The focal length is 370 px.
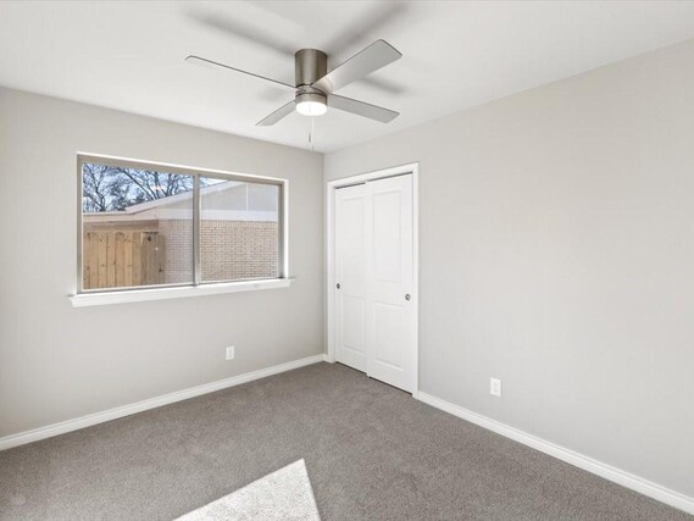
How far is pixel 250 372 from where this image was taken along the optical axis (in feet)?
12.2

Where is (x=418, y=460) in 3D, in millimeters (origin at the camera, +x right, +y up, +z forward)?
(459, -1273, 2351)

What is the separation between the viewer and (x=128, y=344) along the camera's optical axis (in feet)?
9.84

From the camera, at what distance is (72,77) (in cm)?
233

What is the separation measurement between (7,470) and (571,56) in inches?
160

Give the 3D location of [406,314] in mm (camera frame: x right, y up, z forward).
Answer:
(551, -494, 3400)

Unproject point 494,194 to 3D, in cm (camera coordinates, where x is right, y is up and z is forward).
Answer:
(108, 48, 269)

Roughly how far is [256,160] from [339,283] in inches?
61.2

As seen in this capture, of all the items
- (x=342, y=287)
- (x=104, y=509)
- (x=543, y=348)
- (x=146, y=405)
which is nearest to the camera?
(x=104, y=509)

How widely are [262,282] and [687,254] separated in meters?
3.20

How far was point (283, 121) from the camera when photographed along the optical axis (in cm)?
312

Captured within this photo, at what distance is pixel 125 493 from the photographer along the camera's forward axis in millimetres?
2068

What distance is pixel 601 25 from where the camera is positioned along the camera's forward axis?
5.74 ft

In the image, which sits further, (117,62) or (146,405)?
(146,405)

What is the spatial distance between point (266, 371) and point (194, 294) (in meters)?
1.12

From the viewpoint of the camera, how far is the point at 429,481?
2.15m

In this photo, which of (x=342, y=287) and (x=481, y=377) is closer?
(x=481, y=377)

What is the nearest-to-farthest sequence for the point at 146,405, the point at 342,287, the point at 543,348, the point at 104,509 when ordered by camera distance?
1. the point at 104,509
2. the point at 543,348
3. the point at 146,405
4. the point at 342,287

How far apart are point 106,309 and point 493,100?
10.8 feet

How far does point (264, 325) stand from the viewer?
3.80 metres

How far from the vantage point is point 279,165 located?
3.86 meters

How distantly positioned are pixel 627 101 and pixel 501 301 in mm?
1407

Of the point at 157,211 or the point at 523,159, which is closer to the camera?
the point at 523,159
